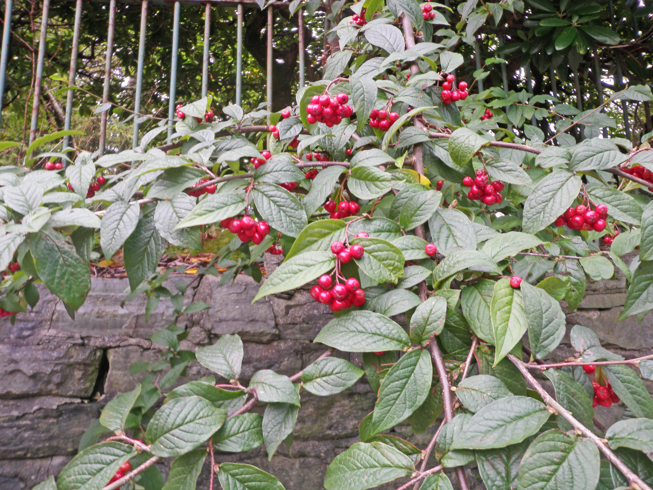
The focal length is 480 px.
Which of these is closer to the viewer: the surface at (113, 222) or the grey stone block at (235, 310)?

The surface at (113, 222)

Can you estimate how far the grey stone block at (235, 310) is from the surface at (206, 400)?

52 centimetres

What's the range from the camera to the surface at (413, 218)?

53 centimetres

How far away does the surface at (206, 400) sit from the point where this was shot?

48 centimetres

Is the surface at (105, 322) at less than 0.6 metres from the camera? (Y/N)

N

